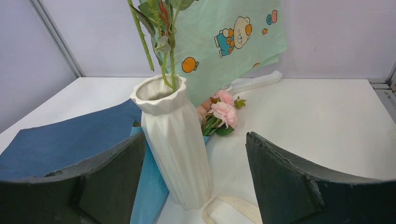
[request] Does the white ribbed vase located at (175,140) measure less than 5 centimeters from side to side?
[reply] no
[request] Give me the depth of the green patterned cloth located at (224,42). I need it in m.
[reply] 0.454 meters
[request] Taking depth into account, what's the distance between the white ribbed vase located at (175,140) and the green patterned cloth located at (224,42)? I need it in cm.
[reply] 29.2 centimeters
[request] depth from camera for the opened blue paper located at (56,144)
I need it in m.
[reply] 0.568 meters
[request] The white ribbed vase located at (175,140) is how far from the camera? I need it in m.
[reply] 0.255 meters
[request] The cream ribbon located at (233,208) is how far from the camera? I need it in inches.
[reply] 14.0 inches
